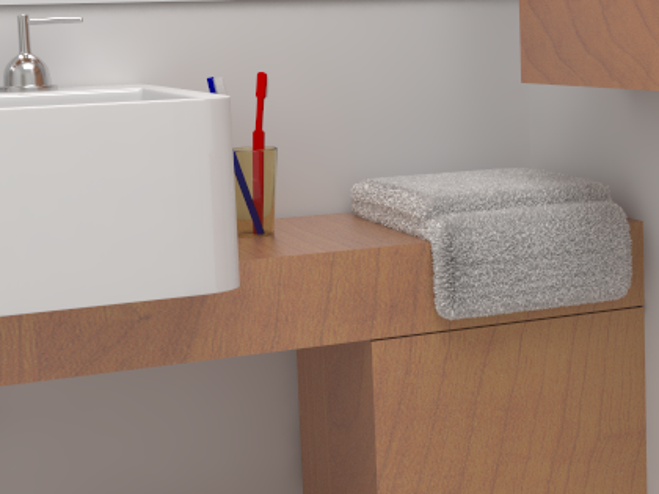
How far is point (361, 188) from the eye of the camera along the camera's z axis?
6.93ft

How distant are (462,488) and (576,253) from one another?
1.18 feet

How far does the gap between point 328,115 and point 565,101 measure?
0.37 m

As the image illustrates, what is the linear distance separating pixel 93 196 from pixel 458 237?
53 centimetres

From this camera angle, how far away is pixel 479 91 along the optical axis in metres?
2.24

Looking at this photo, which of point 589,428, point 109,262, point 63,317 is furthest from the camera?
point 589,428

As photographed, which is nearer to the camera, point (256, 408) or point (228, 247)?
point (228, 247)

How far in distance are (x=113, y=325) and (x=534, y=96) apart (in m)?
0.85

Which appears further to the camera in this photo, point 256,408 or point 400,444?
point 256,408

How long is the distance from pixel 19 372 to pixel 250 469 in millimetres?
582

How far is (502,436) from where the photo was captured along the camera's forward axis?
1.93 meters

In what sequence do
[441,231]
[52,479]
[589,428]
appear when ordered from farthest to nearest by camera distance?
[52,479], [589,428], [441,231]

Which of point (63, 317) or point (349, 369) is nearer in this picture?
point (63, 317)

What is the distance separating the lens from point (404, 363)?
1.87m

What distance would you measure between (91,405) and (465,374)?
577mm

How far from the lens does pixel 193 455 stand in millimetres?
2173

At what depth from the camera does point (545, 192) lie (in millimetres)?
1926

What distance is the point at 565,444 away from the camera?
6.45ft

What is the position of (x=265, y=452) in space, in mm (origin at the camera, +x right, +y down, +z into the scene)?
(-96, 320, 2209)

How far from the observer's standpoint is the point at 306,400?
2.17 metres

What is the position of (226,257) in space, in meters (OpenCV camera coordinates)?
(-0.11, 0.01, 1.58)

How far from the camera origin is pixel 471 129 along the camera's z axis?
88.4 inches

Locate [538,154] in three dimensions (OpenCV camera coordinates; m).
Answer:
(0.34, -0.15, 2.25)
